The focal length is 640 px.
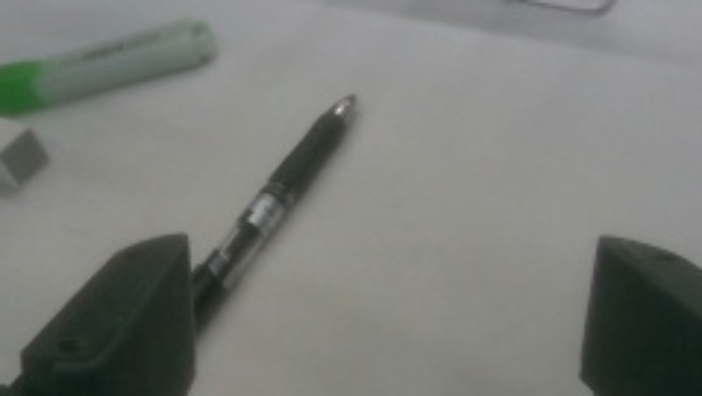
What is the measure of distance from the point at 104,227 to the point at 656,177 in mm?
191

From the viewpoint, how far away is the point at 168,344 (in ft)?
0.273

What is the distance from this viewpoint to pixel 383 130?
24.5 centimetres

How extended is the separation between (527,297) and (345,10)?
183 mm

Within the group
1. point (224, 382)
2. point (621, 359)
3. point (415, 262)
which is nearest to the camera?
point (621, 359)

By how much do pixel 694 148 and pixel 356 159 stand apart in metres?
0.114

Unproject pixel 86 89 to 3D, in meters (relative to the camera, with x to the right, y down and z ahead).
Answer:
(-0.121, -0.049, 0.291)

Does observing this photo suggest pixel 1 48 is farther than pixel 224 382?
Yes

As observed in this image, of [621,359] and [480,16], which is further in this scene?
[480,16]

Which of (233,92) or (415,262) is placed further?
(233,92)

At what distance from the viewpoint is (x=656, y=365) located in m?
0.083

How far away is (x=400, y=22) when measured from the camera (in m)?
0.298

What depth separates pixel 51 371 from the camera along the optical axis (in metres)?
0.063

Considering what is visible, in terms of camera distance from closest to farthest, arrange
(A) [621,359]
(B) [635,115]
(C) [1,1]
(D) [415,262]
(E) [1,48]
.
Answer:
(A) [621,359]
(D) [415,262]
(B) [635,115]
(E) [1,48]
(C) [1,1]

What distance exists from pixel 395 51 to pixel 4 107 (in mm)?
179

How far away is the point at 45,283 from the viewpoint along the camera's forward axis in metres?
0.214

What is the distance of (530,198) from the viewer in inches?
8.30

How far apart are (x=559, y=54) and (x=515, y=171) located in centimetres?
7.0

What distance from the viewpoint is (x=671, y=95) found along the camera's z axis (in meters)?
0.235

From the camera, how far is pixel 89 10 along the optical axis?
35.4 centimetres

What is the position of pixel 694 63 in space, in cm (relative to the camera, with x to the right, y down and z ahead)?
(12.9, -5.1, 24.7)

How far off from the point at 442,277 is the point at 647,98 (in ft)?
0.358

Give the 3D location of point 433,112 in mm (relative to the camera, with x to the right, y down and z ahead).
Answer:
(31, -32, 249)
